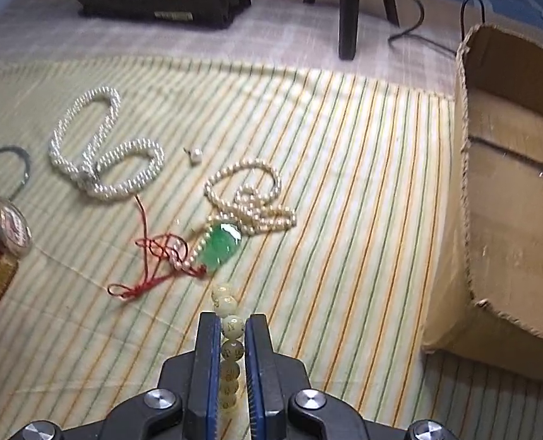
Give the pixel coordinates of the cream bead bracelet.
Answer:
(230,350)

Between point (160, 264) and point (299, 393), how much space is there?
0.147 metres

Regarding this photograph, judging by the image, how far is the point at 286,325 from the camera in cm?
18.9

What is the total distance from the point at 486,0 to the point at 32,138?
26.52 inches

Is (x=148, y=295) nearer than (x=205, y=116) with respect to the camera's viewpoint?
Yes

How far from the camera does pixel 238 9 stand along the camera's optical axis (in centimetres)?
38.6

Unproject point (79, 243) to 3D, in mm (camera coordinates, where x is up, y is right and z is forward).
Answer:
(-15, -116, 216)

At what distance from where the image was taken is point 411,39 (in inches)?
14.23

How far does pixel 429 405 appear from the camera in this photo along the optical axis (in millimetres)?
163

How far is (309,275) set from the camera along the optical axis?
204 mm

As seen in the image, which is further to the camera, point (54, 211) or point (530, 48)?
point (530, 48)

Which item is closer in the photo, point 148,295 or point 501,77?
point 148,295

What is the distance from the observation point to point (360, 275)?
0.669ft

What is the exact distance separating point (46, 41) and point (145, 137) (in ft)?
0.846

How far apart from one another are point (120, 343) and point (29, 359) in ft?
0.186

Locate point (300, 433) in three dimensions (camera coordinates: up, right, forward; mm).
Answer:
(-43, 7, 70)

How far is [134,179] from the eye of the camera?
23.7cm

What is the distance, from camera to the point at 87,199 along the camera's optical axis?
0.237 m
